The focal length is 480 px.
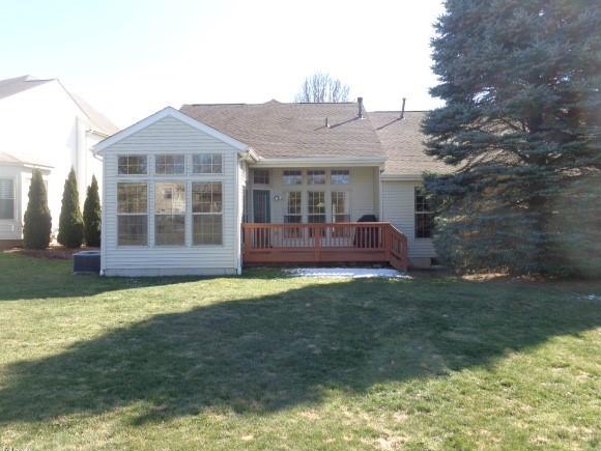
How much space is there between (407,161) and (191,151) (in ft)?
22.9

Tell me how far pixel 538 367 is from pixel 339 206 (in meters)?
10.7

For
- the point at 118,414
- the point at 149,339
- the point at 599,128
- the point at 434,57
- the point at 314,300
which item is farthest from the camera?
the point at 434,57

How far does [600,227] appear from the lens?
10051 mm

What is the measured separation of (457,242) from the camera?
36.0ft

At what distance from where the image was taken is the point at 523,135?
10420mm

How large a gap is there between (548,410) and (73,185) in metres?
17.1

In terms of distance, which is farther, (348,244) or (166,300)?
(348,244)

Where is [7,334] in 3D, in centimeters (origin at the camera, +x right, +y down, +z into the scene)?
(-369, 137, 611)

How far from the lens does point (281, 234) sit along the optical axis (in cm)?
1282

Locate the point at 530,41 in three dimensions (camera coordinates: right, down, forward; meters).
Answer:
(4.93, -3.94, 10.36)

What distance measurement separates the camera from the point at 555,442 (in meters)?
3.41

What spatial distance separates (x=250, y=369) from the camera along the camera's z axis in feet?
15.7

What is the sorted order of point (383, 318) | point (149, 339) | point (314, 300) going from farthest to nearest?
1. point (314, 300)
2. point (383, 318)
3. point (149, 339)

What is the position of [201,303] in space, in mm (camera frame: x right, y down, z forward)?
(-1634, 1281, 8007)

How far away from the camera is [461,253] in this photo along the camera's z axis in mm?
10959

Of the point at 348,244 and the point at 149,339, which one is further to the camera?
the point at 348,244

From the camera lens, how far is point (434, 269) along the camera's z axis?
45.1 ft

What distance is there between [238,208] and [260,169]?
378 cm

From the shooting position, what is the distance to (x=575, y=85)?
9.83 m

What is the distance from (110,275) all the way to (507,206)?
9.37 m

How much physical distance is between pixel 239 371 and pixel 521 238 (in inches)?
307

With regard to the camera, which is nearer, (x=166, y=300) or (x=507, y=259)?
(x=166, y=300)
